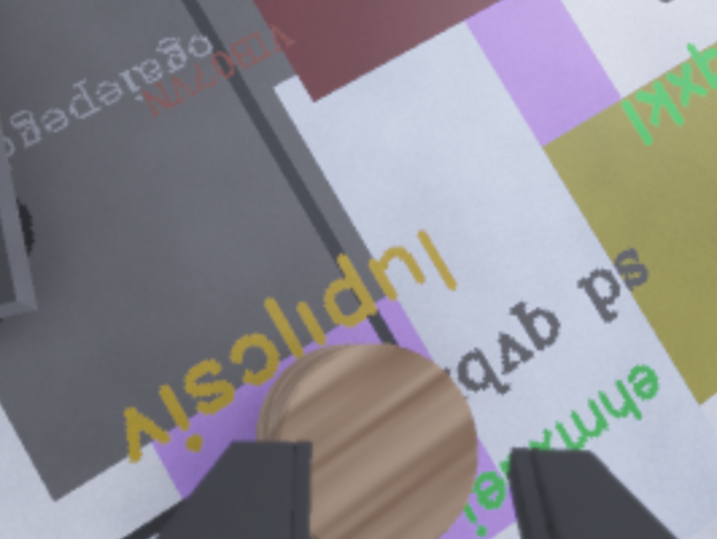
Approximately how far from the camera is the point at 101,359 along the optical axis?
172mm

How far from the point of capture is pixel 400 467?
0.157m

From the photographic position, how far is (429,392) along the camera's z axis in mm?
159

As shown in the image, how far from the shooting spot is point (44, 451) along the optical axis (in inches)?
6.65

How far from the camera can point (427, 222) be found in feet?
0.613

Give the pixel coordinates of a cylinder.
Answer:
(376, 446)
